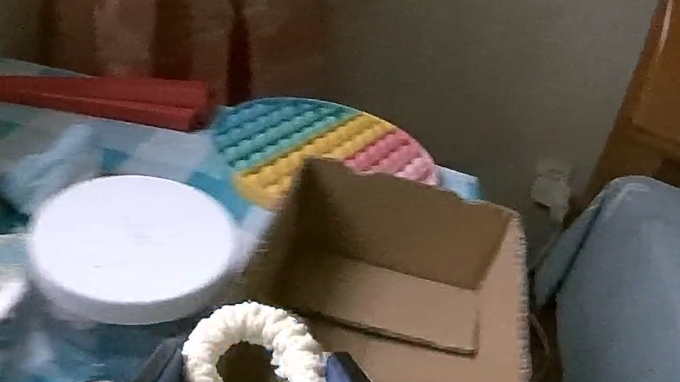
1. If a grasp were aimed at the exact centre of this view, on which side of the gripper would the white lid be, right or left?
Left.
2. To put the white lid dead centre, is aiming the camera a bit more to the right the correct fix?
No.
